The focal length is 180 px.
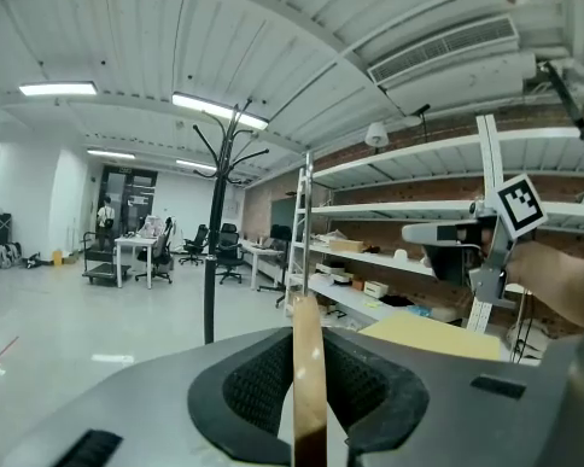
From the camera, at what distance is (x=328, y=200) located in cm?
269.2

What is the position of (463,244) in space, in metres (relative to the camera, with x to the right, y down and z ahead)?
(0.235, 0.013, 0.191)

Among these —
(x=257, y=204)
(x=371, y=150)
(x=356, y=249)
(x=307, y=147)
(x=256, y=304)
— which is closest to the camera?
(x=356, y=249)

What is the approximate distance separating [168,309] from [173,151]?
3.810 meters

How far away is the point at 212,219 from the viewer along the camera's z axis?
80.0 cm

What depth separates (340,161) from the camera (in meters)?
2.685

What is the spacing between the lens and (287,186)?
12.942 feet

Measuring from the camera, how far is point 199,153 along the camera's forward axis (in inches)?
166.27

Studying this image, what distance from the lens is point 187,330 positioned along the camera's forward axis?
1.714 metres

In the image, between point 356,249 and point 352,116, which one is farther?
point 352,116

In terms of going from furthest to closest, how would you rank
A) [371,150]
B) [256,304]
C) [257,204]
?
[257,204] → [256,304] → [371,150]

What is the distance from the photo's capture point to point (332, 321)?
194.7 cm

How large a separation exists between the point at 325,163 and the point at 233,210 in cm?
406.9

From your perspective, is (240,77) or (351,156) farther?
(351,156)

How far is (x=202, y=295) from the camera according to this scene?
273.4 cm

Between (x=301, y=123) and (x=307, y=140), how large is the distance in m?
0.537

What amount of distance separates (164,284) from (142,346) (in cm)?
189.6

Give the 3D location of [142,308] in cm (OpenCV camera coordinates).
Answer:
(-195.3, 95.3, 189.5)

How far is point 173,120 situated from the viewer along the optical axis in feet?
8.828

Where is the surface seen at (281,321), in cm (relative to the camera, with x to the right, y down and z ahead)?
(-13.9, 114.4, 220.8)

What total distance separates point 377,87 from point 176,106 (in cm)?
273.1

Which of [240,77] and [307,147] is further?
[307,147]

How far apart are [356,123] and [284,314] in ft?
9.822
